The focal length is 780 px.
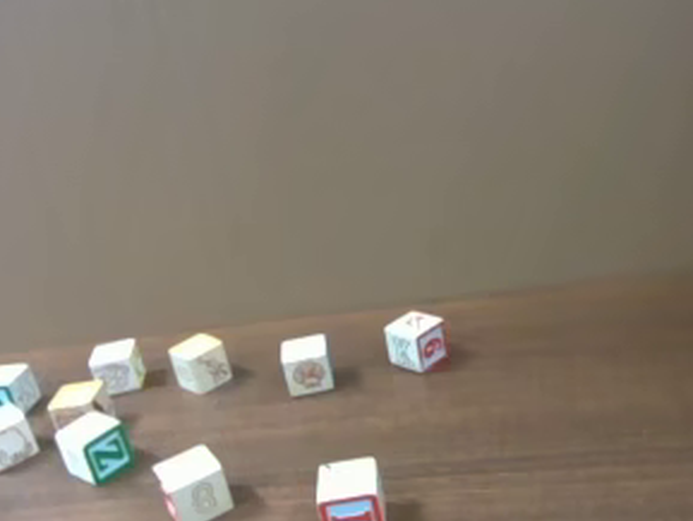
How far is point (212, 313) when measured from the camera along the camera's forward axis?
0.669 metres

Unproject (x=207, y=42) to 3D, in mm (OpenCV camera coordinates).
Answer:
(-99, -157, 588)

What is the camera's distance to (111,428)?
475 mm

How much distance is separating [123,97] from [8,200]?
136 millimetres

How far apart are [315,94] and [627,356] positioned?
0.959ft

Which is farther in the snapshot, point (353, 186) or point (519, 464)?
point (353, 186)

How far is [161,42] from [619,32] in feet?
1.079

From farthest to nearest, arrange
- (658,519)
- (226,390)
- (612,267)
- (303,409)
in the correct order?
(612,267) > (226,390) > (303,409) > (658,519)

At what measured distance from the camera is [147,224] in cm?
64.6

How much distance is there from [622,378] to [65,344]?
18.57 inches

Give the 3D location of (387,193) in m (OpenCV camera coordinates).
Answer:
(0.033, -0.051, 0.610)

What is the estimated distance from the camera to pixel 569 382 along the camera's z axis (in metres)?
0.476

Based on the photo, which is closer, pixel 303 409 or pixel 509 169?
pixel 303 409

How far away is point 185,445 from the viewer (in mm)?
496

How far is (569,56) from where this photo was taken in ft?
1.823

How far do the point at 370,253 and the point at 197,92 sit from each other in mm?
179

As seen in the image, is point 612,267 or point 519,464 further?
point 612,267

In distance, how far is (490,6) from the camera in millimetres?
551

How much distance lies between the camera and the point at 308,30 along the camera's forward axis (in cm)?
57.4

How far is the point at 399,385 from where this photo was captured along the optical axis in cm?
51.5

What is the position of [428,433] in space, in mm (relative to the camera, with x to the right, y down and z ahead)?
(49, 103, 456)

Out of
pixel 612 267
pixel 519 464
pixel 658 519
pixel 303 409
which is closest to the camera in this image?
pixel 658 519

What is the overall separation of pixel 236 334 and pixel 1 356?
0.219m
